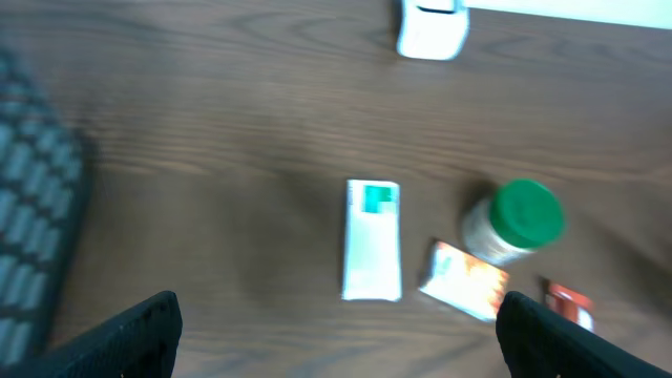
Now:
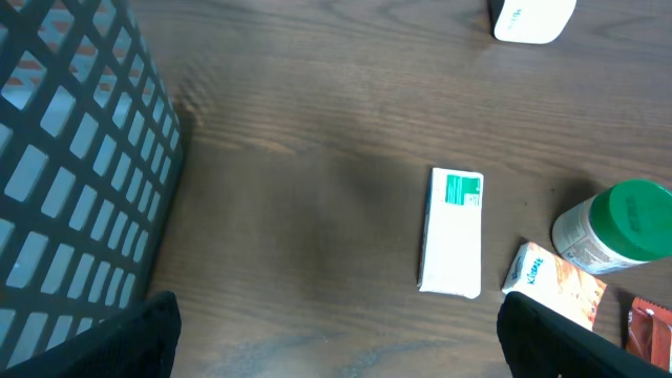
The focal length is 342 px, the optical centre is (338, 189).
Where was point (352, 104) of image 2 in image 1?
[269, 121]
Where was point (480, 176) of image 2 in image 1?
[393, 185]
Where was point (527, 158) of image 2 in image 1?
[435, 164]
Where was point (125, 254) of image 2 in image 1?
[14, 300]
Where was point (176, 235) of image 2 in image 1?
[83, 272]
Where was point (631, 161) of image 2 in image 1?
[520, 161]
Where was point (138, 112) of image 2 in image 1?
[21, 142]
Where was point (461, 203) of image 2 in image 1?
[377, 211]
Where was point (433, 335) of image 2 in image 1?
[360, 341]
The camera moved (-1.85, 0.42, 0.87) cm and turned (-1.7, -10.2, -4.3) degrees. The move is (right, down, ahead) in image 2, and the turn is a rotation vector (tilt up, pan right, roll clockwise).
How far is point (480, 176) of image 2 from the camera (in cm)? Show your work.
In image 1: (393, 185)
Lens distortion: small
Corrected for the turn = (393, 185) rotated by (1.7, 10.2, 4.3) degrees = (459, 181)
Shift in x = 459 − 480 = -21 px
Pixels from centre = 459 − 338 = 121 px
Depth = (focal length × move right − pixels from centre × move ahead) / shift = (342 × (-1.85) − 121 × 0.87) / (-21) = (-632.7 − 105.27) / (-21) = -737.97 / (-21) = 35.1 cm
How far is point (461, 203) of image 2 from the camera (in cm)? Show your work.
In image 1: (377, 211)
Lens distortion: small
Corrected for the turn = (377, 211) rotated by (1.7, 10.2, 4.3) degrees = (439, 207)
Shift in x = 439 − 461 = -22 px
Pixels from centre = 439 − 338 = 101 px
Depth = (focal length × move right − pixels from centre × move ahead) / shift = (342 × (-1.85) − 101 × 0.87) / (-22) = (-632.7 − 87.87) / (-22) = -720.57 / (-22) = 32.8 cm
